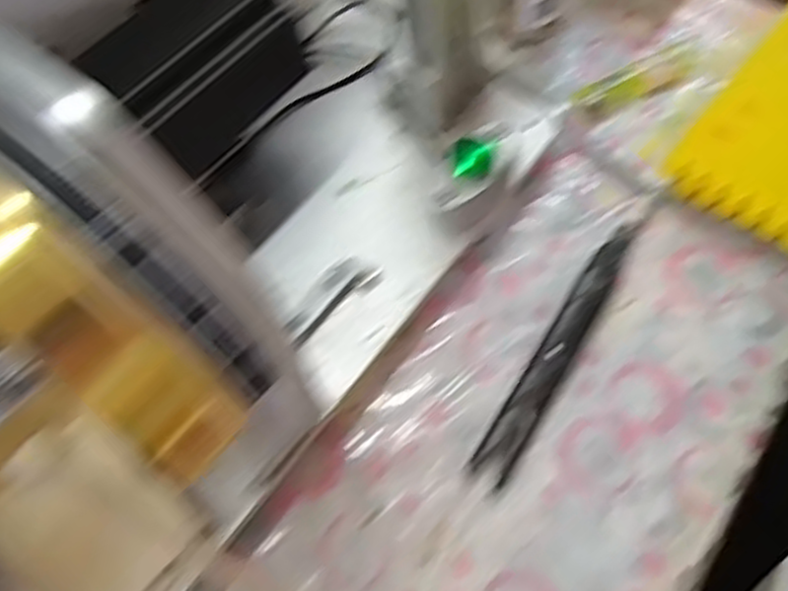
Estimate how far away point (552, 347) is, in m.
0.359
